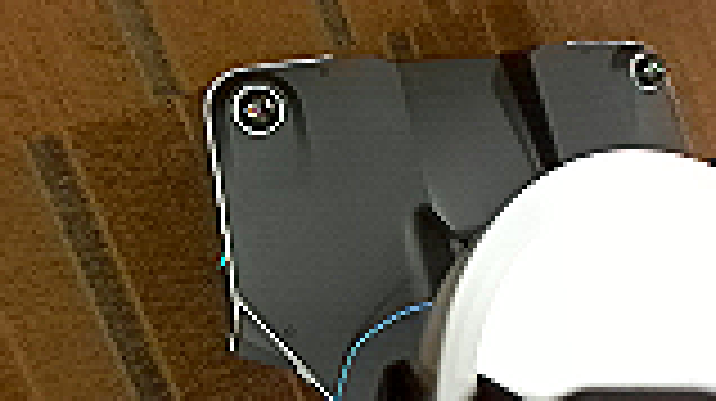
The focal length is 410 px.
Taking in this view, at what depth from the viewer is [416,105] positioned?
499mm

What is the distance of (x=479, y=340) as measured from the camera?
0.390 ft

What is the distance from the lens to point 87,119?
63.6 centimetres

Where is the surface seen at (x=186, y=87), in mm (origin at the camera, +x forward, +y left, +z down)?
(677, 284, -187)

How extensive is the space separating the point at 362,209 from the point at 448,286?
323 millimetres

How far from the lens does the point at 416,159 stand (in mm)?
475

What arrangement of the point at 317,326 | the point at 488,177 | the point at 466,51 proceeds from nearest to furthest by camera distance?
the point at 317,326 → the point at 488,177 → the point at 466,51

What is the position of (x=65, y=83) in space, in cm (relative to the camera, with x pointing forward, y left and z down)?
(63.2, 45.4, -18.2)

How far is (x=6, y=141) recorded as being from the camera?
607 mm

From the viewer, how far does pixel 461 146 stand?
19.97 inches

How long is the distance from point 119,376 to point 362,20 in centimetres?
73.7

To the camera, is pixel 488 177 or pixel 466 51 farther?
pixel 466 51

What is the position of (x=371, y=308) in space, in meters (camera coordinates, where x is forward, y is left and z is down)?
(0.425, -0.014, 0.113)

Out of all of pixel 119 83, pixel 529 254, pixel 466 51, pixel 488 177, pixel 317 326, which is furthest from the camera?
pixel 466 51

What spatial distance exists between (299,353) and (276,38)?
55.1cm

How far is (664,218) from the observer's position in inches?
5.28

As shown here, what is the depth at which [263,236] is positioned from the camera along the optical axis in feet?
1.381

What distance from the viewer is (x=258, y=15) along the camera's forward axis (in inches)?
28.28

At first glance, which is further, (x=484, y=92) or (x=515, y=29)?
(x=515, y=29)

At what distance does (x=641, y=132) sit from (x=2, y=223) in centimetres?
93.4

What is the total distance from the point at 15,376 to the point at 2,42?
19.66 inches

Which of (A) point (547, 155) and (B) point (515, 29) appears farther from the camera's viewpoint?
(B) point (515, 29)

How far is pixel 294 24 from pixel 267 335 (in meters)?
0.560
